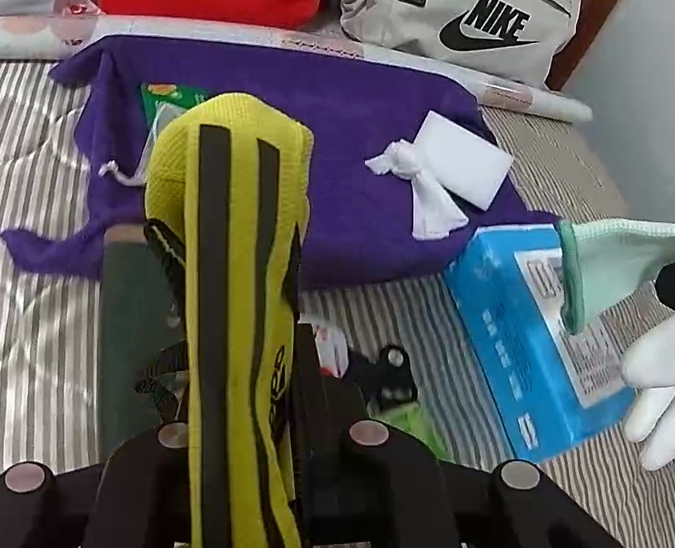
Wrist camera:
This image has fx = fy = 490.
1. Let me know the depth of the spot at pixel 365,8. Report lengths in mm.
474 millimeters.
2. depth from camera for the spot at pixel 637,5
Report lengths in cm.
59.8 centimeters.
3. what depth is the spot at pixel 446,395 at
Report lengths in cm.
31.3 centimeters.
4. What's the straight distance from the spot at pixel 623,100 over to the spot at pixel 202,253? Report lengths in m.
0.819 meters.
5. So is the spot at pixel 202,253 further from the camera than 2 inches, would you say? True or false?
True.
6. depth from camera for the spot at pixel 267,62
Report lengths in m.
0.388 meters.
